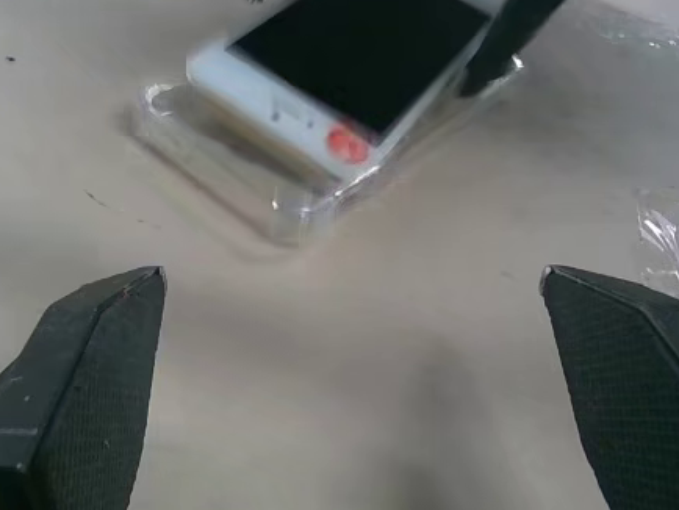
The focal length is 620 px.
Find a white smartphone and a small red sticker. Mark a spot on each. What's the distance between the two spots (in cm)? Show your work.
White smartphone: at (332, 80), depth ≈ 15.9 cm
Small red sticker: at (349, 147), depth ≈ 14.6 cm
Difference in the image plane ≈ 2.0 cm
Depth difference = 15.9 - 14.6 = 1.3 cm
Straight-line distance = √(difference in the image plane² + depth difference²) = √(2.0² + 1.3²) = 2.4 cm
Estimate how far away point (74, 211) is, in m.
0.134
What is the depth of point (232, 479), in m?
0.101
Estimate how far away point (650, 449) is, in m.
0.071
